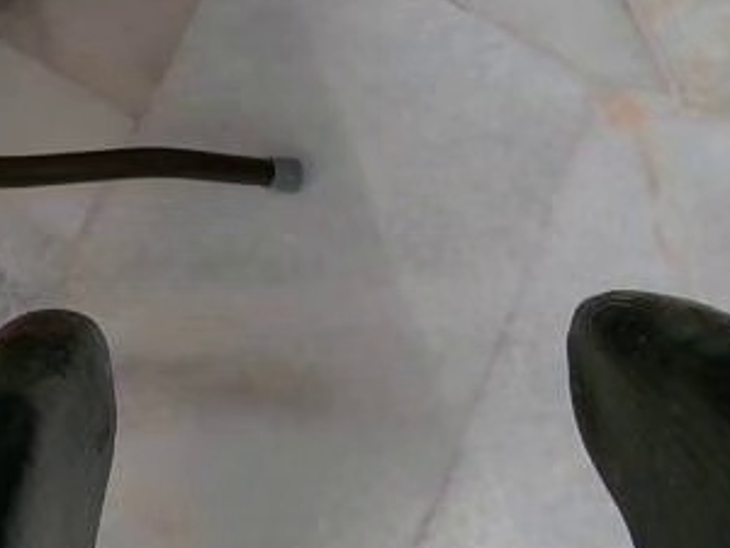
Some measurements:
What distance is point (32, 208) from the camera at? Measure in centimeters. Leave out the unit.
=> 76.6
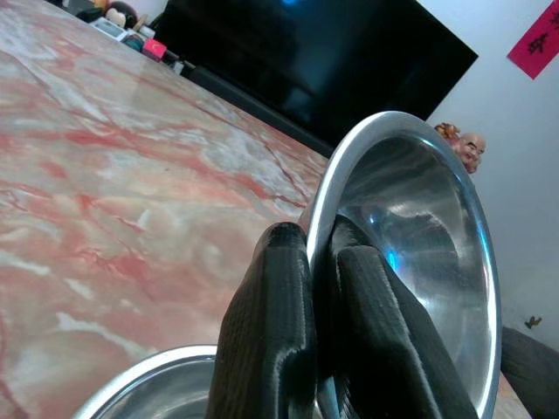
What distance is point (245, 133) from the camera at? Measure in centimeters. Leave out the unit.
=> 69.6
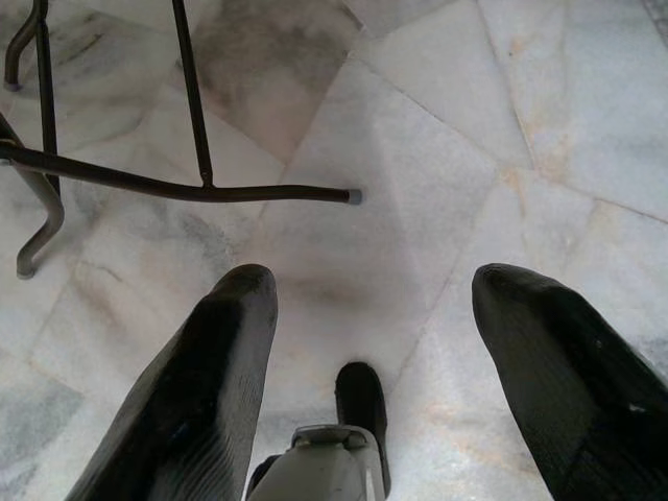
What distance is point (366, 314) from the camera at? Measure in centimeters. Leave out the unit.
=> 66.6
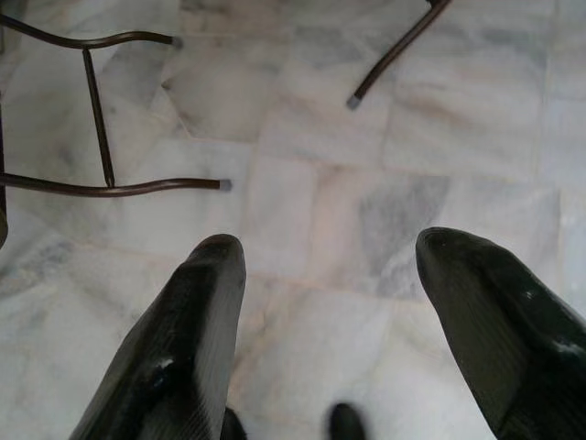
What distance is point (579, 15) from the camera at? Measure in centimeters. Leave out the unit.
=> 81.2
